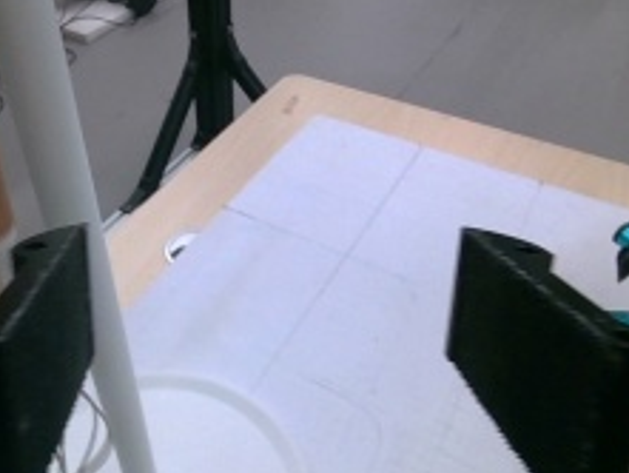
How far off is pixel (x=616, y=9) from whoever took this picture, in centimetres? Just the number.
261.4

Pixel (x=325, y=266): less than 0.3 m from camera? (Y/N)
N

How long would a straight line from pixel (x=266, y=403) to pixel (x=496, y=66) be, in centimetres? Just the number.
201.8

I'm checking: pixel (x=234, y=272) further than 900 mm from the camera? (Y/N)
N

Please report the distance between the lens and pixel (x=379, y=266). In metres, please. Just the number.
0.568

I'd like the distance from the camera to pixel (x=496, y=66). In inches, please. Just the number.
87.8

